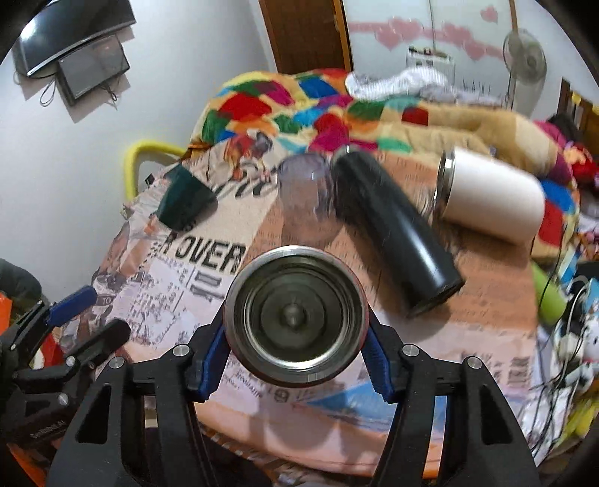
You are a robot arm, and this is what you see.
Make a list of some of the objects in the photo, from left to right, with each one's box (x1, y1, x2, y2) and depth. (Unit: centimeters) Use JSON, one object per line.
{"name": "yellow tube", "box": [124, 140, 186, 201], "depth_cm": 99.2}
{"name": "colorful patterned blanket", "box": [188, 69, 578, 260], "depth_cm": 67.5}
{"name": "clear plastic cup", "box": [277, 153, 340, 248], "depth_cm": 21.8}
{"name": "black tumbler", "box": [331, 147, 465, 317], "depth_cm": 21.5}

